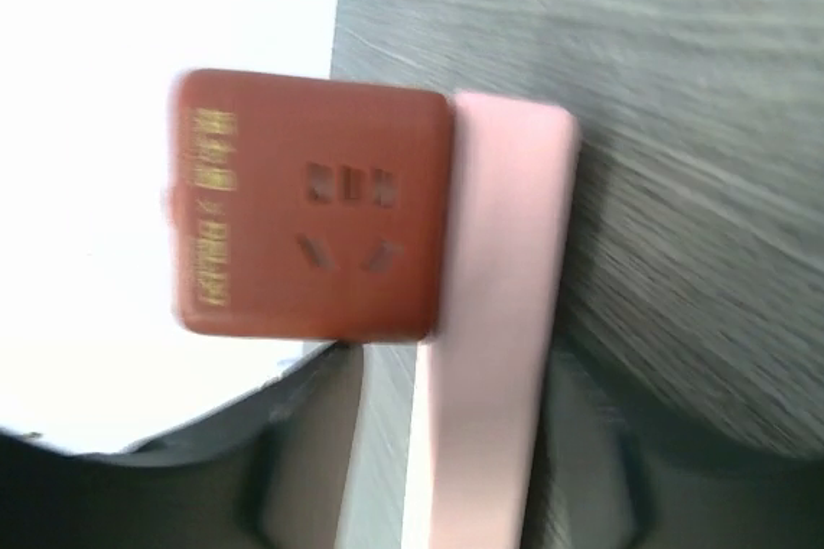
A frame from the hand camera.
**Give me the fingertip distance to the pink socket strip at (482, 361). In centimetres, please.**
1.9

